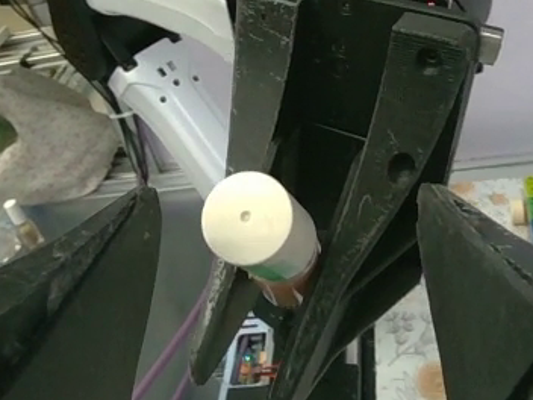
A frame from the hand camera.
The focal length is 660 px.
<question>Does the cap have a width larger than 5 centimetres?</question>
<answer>no</answer>
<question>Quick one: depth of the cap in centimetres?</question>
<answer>15.7 centimetres</answer>
